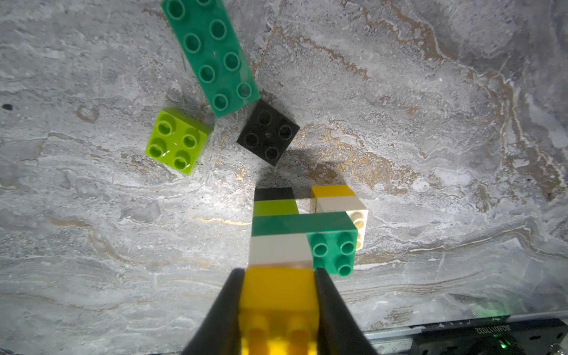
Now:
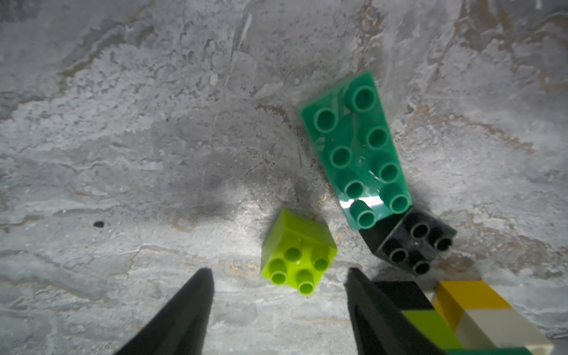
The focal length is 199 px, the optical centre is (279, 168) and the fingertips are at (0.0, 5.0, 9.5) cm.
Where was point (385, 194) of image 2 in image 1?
[234, 83]
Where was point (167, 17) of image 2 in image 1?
out of view
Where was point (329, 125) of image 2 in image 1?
[179, 14]
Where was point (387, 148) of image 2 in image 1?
[229, 40]
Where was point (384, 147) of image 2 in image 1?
[225, 37]
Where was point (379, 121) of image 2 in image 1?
[217, 15]
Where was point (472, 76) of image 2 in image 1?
[312, 5]
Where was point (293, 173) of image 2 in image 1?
[179, 75]
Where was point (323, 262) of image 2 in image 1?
[191, 139]
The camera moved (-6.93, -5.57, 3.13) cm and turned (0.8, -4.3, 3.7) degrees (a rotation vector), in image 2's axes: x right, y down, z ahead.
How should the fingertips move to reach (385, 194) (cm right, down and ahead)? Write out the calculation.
In image 1: (234, 83)
Lens distortion: small
With the camera's turn undone = (234, 83) rotated by (-0.8, 4.3, -3.7) degrees = (245, 90)
Shift in x = 245 − 385 = -140 px
Pixels from centre = 245 − 279 = -34 px
Depth = (focal length × move right − pixels from centre × move ahead) / shift = (199 × (-6.93) − (-34) × 3.13) / (-140) = (-1379.07 − (-106.42)) / (-140) = -1272.65 / (-140) = 9.1 cm
Right of the camera = (x − centre x) × depth / focal length = (385 − 279) × 9.1 / 199 = 4.8 cm
Down from the camera = (y − centre y) × depth / focal length = (194 − 168) × 9.1 / 199 = 1.2 cm
Offset = (right, down, depth) − fingertips = (4.8, 1.2, 9.1) − (0.0, 5.0, 9.5) = (4.8, -3.8, -0.4) cm
Is that point where the fingertips would close? no
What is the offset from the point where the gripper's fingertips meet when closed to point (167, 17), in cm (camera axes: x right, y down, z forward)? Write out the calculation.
In image 1: out of view, so can't triangulate
Depth ≈ 8.5 cm
Right of the camera ≈ -4.8 cm
Down from the camera ≈ -6.1 cm
Offset = (right, down, depth) − fingertips = (-4.8, -6.1, 8.5) − (0.0, 5.0, 9.5) = (-4.8, -11.1, -1.0) cm
Is that point where the fingertips would close? no
